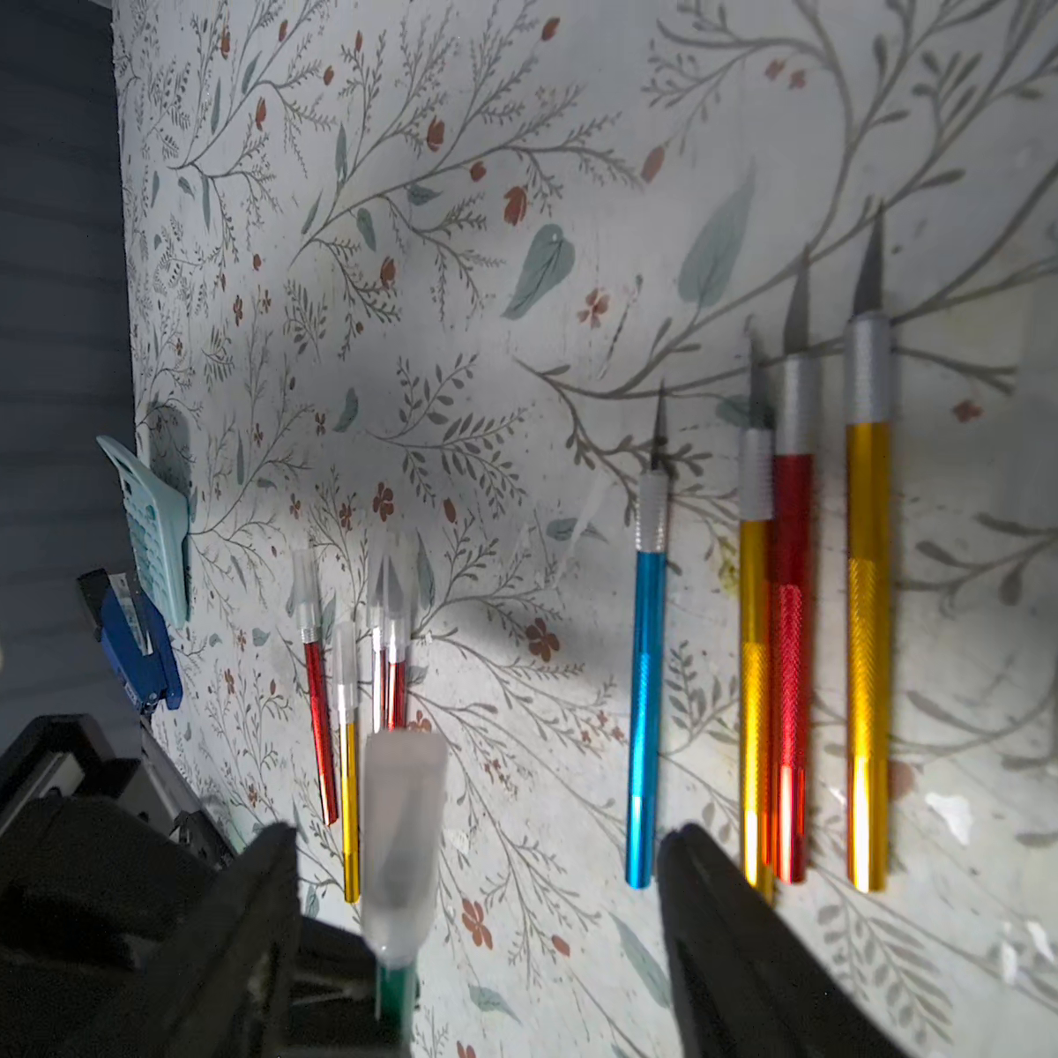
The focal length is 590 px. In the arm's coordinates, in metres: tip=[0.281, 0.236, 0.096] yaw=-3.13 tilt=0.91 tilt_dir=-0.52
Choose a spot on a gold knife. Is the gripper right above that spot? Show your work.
Gold knife: at (752, 680)
Going straight down, the gripper lands at: (738, 719)
Offset right in the picture ≈ 0.006 m
Offset up in the picture ≈ 0.012 m
Picture right, in the arm's axes = (cos(yaw), sin(yaw)) = (cos(-3.13), sin(-3.13)) = (-1.000, -0.012)
Picture up, in the arm's axes = (-sin(yaw), cos(yaw)) = (0.012, -1.000)
Move = offset right × picture right + offset up × picture up = 0.006 × (-1.000, -0.012) + 0.012 × (0.012, -1.000) = (-0.006, -0.012) m
Goal = tip + move = (0.281, 0.236) + (-0.006, -0.012) = (0.275, 0.224) m
Distance to move = √((-0.006)² + (-0.012)²) = 0.013 m
Lined up (within 0.02 m)? 0.013 < 0.02, so yes
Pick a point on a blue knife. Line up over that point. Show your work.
Blue knife: at (648, 698)
Going straight down, the gripper lands at: (738, 719)
Offset right in the picture ≈ -0.023 m
Offset up in the picture ≈ 0.000 m
Picture right, in the arm's axes = (cos(yaw), sin(yaw)) = (cos(-3.13), sin(-3.13)) = (-1.000, -0.012)
Picture up, in the arm's axes = (-sin(yaw), cos(yaw)) = (0.012, -1.000)
Move = offset right × picture right + offset up × picture up = -0.023 × (-1.000, -0.012) + 0.000 × (0.012, -1.000) = (0.023, 0.000) m
Goal = tip + move = (0.281, 0.236) + (0.023, 0.000) = (0.304, 0.236) m
Distance to move = √(0.023² + 0.000²) = 0.023 m
Lined up before moving (within 0.02 m)? 0.023 ≥ 0.02, so no
